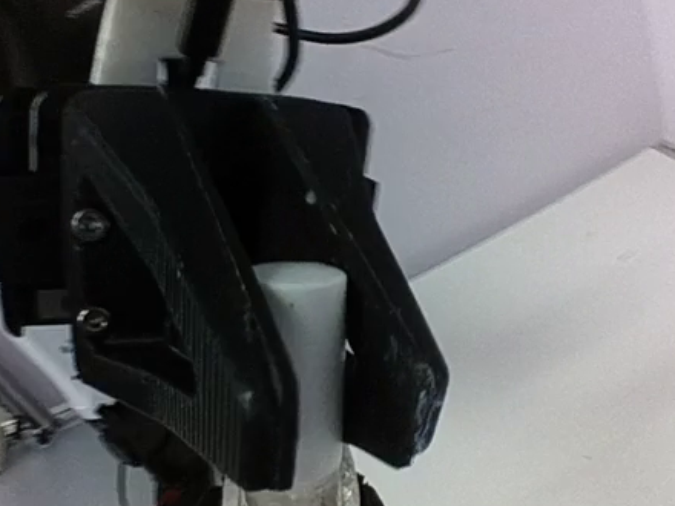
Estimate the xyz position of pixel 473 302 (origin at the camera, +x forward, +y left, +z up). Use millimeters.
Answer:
(626, -165, -60)

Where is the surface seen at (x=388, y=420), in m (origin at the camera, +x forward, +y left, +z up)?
(0.078, -0.008, -0.025)

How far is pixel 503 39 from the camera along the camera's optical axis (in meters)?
0.612

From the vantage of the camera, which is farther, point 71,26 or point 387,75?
point 387,75

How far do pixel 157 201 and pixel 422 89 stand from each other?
0.595 m

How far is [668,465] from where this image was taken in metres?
0.361

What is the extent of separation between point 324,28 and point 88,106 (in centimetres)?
53.2

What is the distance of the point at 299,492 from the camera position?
3.05 inches

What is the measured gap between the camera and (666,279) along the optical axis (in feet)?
1.678

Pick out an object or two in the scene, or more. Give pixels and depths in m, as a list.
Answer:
- white cylindrical cap (307, 328): 0.075 m

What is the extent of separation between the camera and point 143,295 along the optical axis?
4.44 inches

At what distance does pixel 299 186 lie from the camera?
0.095m

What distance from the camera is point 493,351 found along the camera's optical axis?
1.808ft

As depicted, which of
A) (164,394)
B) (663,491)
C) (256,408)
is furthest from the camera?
(663,491)

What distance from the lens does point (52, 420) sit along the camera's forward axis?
0.715 m

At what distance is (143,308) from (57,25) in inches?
4.74

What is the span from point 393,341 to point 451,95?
61.2 cm

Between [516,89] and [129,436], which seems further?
[516,89]
